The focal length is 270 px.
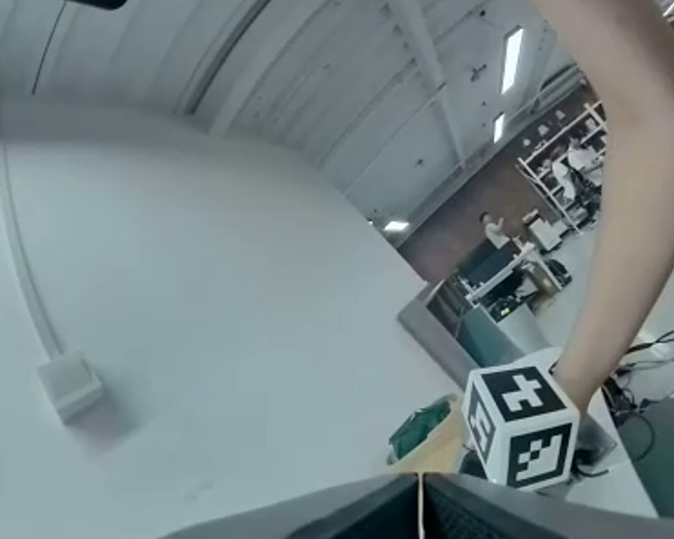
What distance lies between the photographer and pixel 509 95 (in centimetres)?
380.4

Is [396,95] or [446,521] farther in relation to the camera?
[396,95]

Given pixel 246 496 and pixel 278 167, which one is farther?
pixel 278 167

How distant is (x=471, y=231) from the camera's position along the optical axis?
4.736 meters

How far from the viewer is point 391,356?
1.040m

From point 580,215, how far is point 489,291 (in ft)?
9.223

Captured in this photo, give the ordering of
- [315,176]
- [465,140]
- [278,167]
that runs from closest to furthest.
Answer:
1. [278,167]
2. [315,176]
3. [465,140]

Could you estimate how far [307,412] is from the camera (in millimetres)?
625

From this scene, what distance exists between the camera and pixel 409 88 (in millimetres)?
2602

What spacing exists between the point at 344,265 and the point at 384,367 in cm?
60.4

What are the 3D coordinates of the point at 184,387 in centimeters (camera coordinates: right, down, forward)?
(-31.8, 21.8, 51.3)

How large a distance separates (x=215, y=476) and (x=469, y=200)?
547.7 cm

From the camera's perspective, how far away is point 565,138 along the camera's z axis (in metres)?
4.142

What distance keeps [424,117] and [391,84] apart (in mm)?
971

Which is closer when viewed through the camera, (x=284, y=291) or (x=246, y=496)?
(x=246, y=496)

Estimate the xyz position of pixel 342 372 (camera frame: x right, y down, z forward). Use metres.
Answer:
(0.008, 0.315, 0.811)

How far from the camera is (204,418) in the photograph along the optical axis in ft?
1.592

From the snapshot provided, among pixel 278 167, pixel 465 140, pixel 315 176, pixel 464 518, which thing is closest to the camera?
pixel 464 518

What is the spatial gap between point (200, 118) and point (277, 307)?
4.686 ft

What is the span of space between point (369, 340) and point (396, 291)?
619 mm

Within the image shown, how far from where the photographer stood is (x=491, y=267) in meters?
3.581

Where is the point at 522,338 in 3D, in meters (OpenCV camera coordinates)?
(1.423, 0.494, 1.752)

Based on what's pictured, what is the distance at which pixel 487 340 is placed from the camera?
141.6cm
